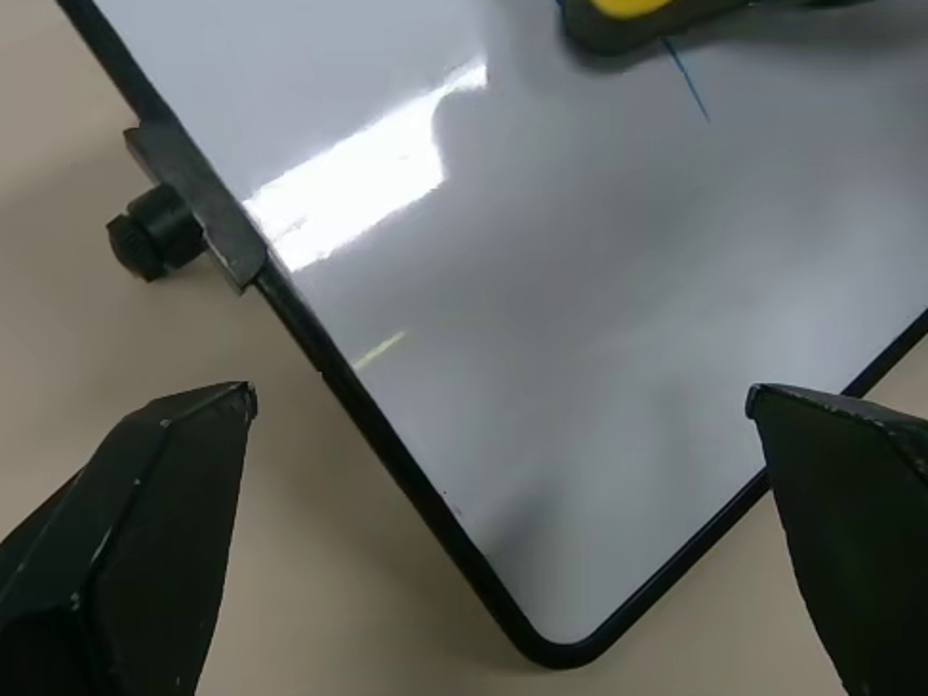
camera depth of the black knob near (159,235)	12 centimetres
